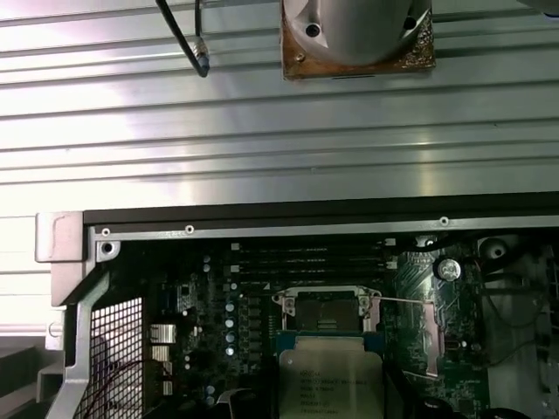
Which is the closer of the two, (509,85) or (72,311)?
(72,311)

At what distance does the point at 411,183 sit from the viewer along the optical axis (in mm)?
350

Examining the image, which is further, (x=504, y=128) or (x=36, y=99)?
(x=36, y=99)

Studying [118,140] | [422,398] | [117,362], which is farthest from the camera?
[118,140]

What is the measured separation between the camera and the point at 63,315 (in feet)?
0.69

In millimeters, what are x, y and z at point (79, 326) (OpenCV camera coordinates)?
(-122, 69, 209)

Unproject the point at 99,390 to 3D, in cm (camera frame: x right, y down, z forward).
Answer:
(-11.8, 11.5, 22.2)

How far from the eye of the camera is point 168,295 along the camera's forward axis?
1.099ft

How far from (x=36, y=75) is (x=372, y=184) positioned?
407mm

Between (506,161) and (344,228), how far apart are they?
256 millimetres

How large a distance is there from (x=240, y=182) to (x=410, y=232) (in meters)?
0.22

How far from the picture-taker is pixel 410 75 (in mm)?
362

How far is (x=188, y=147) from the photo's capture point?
1.234ft

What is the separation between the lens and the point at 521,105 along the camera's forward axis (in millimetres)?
347

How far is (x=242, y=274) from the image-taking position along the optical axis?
0.33 m

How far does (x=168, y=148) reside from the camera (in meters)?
0.38

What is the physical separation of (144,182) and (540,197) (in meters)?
0.35

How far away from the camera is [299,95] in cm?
37.2

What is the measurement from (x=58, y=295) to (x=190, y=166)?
0.664 feet

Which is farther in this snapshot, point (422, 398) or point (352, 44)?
point (352, 44)

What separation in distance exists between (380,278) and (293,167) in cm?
14.2

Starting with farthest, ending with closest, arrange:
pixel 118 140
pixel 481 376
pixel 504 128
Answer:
1. pixel 118 140
2. pixel 504 128
3. pixel 481 376

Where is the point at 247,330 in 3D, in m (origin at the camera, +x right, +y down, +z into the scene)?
(-0.031, 0.111, 0.327)
